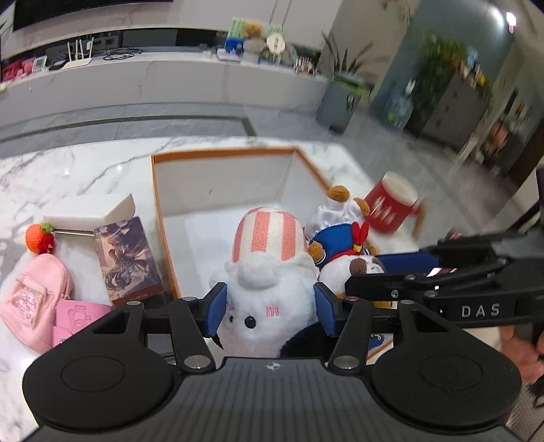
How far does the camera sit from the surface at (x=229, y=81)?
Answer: around 1.32 m
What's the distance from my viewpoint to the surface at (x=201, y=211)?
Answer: around 0.36 m
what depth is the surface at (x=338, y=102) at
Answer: around 1.43 m
